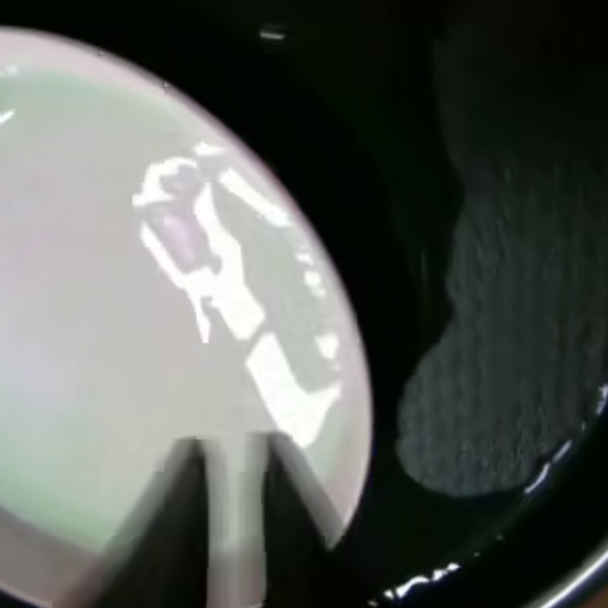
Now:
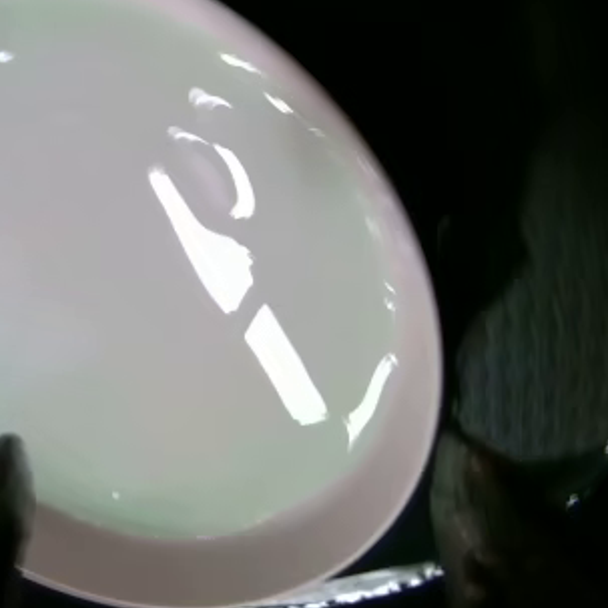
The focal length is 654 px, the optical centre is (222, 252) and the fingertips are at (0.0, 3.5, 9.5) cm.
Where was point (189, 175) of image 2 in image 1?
[164, 228]
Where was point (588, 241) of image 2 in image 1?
[505, 303]
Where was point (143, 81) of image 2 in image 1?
[118, 151]
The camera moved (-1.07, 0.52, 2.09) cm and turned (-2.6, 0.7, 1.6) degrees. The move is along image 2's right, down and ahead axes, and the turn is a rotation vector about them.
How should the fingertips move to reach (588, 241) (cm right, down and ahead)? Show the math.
In image 1: (505, 303)
Lens distortion: small
Corrected for the turn = (505, 303) rotated by (2.6, -0.7, -1.6) degrees = (496, 265)
Disparity in x = 496 - 588 = -92 px
Pixels from centre = 496 - 222 = 274 px
Depth = (focal length * move right - pixels from centre * move ahead) / disparity = (654 * (-1.07) - 274 * 2.09) / (-92) = (-699.78 - 572.66) / (-92) = -1272.44 / (-92) = 13.8 cm
Right of the camera = (x - centre x) * depth / focal length = (588 - 222) * 13.8 / 654 = 7.7 cm
Down from the camera = (y - centre y) * depth / focal length = (241 - 252) * 13.8 / 654 = -0.2 cm
Offset = (right, down, depth) - fingertips = (7.7, -0.2, 13.8) - (0.0, 3.5, 9.5) = (7.7, -3.7, 4.3) cm
Is that point where the fingertips would close? no
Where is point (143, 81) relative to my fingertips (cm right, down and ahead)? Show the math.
In image 1: (118, 151)
Lens distortion: small
Corrected for the turn = (118, 151) rotated by (2.6, -0.7, -1.6) degrees = (106, 123)
Disparity in y = 123 - 81 = 42 px
Pixels from centre = 123 - 252 = -129 px
Depth = (focal length * move down - pixels from centre * move ahead) / disparity = (654 * 0.52 - (-129) * 2.09) / 42 = (340.08 - (-269.61)) / 42 = 609.69 / 42 = 14.5 cm
Right of the camera = (x - centre x) * depth / focal length = (143 - 222) * 14.5 / 654 = -1.8 cm
Down from the camera = (y - centre y) * depth / focal length = (81 - 252) * 14.5 / 654 = -3.8 cm
Offset = (right, down, depth) - fingertips = (-1.8, -3.8, 14.5) - (0.0, 3.5, 9.5) = (-1.8, -7.3, 5.0) cm
Is that point where the fingertips would close? no
